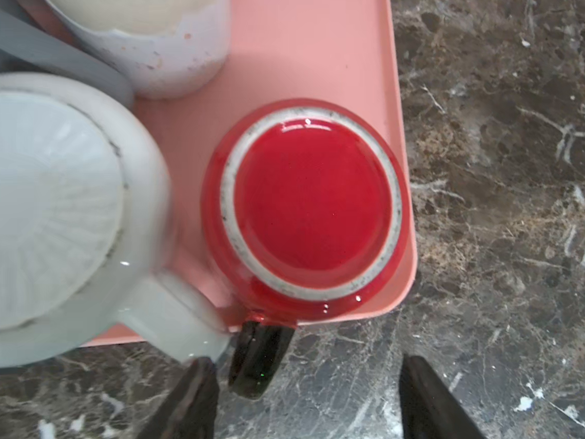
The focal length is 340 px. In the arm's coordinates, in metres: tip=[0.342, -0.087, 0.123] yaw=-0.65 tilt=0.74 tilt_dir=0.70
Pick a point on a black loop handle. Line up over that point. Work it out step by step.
Black loop handle: pixel (263, 340)
Where the gripper would land: (284, 349)
Gap right in the image ≈ -0.008 m
Gap up in the image ≈ 0.004 m
Image right, in the arm's axes = (cos(yaw), sin(yaw)) = (cos(-0.65), sin(-0.65)) = (0.796, -0.605)
Image up, in the arm's axes = (-sin(yaw), cos(yaw)) = (0.605, 0.796)
Move = gap right × image right + gap up × image up = -0.008 × (0.796, -0.605) + 0.004 × (0.605, 0.796) = (-0.004, 0.008) m
Target = tip + move = (0.342, -0.087) + (-0.004, 0.008) = (0.338, -0.079) m
Distance to move = √((-0.004)² + 0.008²) = 0.009 m
Lined up before moving (within 0.02 m)? 0.009 < 0.02, so yes
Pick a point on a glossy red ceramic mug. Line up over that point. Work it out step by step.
Glossy red ceramic mug: pixel (304, 201)
Where the gripper would land: (284, 349)
Gap right in the image ≈ 0.005 m
Gap up in the image ≈ 0.051 m
Image right, in the arm's axes = (cos(yaw), sin(yaw)) = (cos(-0.65), sin(-0.65)) = (0.796, -0.605)
Image up, in the arm's axes = (-sin(yaw), cos(yaw)) = (0.605, 0.796)
Move = gap right × image right + gap up × image up = 0.005 × (0.796, -0.605) + 0.051 × (0.605, 0.796) = (0.035, 0.038) m
Target = tip + move = (0.342, -0.087) + (0.035, 0.038) = (0.377, -0.049) m
Distance to move = √(0.035² + 0.038²) = 0.052 m
Lined up before moving (within 0.02 m)? 0.052 ≥ 0.02, so no
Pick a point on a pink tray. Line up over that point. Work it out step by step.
Pink tray: pixel (311, 34)
Where the gripper would land: (284, 349)
Gap right in the image ≈ 0.026 m
Gap up in the image ≈ 0.181 m
Image right, in the arm's axes = (cos(yaw), sin(yaw)) = (cos(-0.65), sin(-0.65)) = (0.796, -0.605)
Image up, in the arm's axes = (-sin(yaw), cos(yaw)) = (0.605, 0.796)
Move = gap right × image right + gap up × image up = 0.026 × (0.796, -0.605) + 0.181 × (0.605, 0.796) = (0.130, 0.128) m
Target = tip + move = (0.342, -0.087) + (0.130, 0.128) = (0.472, 0.041) m
Distance to move = √(0.130² + 0.128²) = 0.182 m
Lined up before moving (within 0.02 m)? 0.182 ≥ 0.02, so no
